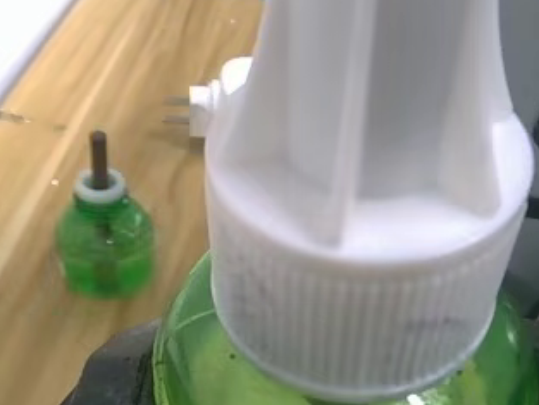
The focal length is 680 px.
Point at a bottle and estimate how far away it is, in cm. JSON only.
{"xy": [105, 231], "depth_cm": 29.2}
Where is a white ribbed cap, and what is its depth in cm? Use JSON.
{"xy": [369, 197], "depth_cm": 5.6}
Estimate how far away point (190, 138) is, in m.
0.401
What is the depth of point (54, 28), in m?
0.499
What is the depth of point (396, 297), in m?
0.056
